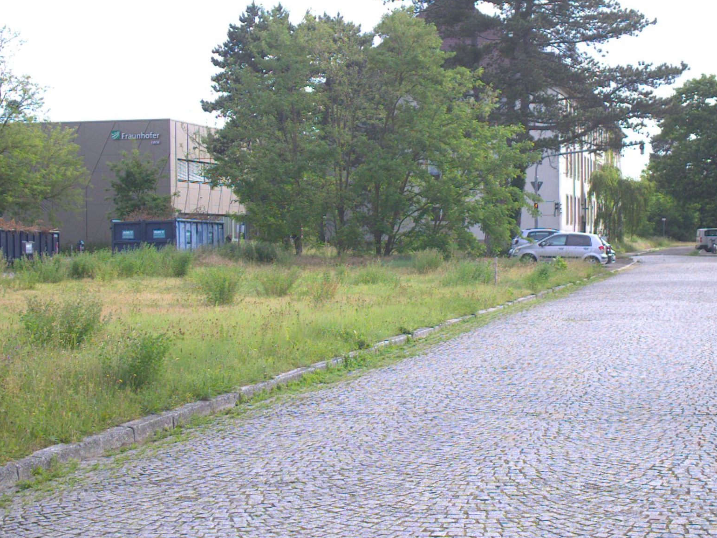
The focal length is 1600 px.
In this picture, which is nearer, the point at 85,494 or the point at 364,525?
the point at 364,525

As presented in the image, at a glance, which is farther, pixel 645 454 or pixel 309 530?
pixel 645 454

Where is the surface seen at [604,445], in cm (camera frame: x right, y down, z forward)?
(173, 124, 1127)

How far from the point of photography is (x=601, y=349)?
20284mm

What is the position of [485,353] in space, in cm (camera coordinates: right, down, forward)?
(164, 107, 2058)

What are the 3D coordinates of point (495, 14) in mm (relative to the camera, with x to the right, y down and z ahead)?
(6725, -12350, 78121)

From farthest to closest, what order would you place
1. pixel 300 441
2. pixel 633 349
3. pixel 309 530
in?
pixel 633 349 → pixel 300 441 → pixel 309 530

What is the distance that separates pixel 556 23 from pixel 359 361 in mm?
61810

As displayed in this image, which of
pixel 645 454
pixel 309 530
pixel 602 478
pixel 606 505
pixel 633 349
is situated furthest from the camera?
pixel 633 349

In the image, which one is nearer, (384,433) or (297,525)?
(297,525)

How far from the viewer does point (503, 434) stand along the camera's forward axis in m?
11.9

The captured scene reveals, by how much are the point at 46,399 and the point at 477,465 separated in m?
3.84

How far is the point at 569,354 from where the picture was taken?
19.5 meters

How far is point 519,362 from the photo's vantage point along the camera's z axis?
18.4 m

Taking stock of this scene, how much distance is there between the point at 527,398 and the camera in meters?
14.5

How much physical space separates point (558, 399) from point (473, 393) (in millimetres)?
1024

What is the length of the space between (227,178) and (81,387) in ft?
167

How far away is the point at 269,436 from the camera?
1234 centimetres

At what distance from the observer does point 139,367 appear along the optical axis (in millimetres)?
14165

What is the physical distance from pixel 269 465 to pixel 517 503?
2.21 meters

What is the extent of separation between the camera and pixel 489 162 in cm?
6244

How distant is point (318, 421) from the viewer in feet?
44.1

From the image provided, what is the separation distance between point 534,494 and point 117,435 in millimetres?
4088
